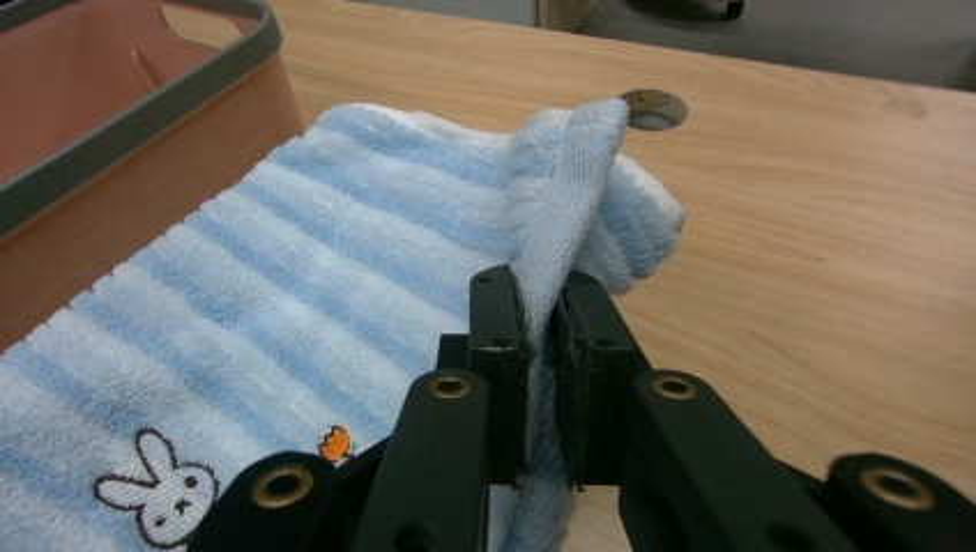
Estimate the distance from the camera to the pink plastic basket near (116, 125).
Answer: 212 millimeters
